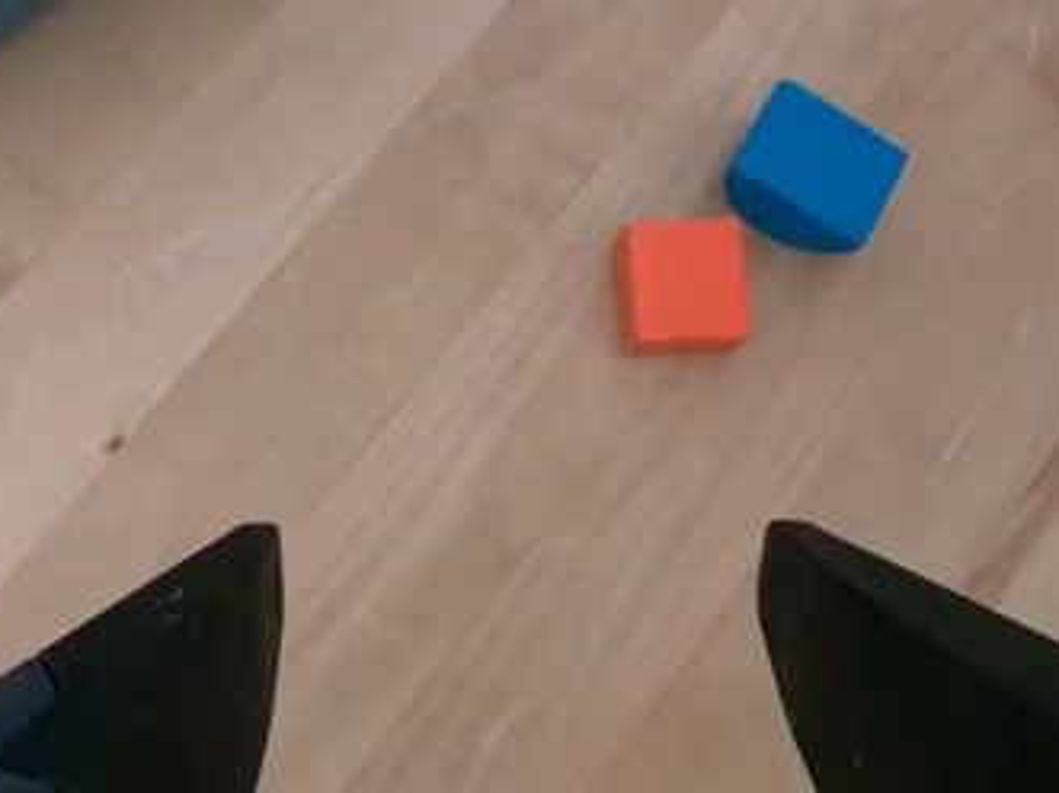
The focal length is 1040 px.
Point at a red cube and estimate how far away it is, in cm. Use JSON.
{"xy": [689, 286], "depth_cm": 24.8}
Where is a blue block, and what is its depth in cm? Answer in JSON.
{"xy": [817, 161], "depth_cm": 25.0}
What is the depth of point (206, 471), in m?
0.246
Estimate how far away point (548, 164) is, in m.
0.268
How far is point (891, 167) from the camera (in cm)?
25.2
